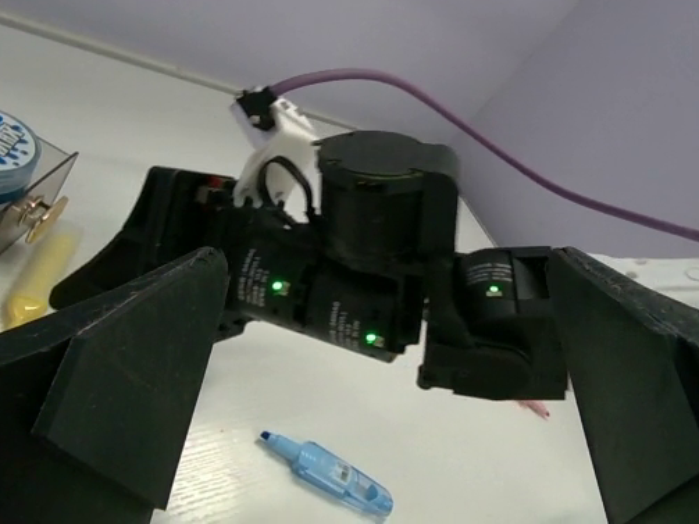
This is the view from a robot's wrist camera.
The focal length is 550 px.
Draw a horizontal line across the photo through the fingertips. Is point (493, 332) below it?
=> yes
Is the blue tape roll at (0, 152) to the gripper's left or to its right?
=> left
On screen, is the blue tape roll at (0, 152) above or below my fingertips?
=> above
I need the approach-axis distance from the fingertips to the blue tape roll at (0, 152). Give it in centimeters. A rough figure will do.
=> 15 cm
